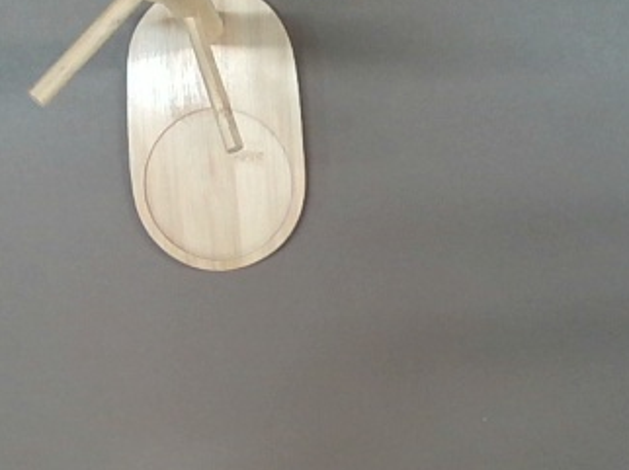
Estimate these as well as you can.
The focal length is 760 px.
additional distance the point at (133, 121) beyond the rack @ (209, 86): 15.7 cm.
more remote of the point at (81, 55) and the point at (497, 355): The point at (497, 355).
depth to the point at (438, 281): 62.9 cm.
the point at (274, 121) z distance from camera: 59.7 cm.
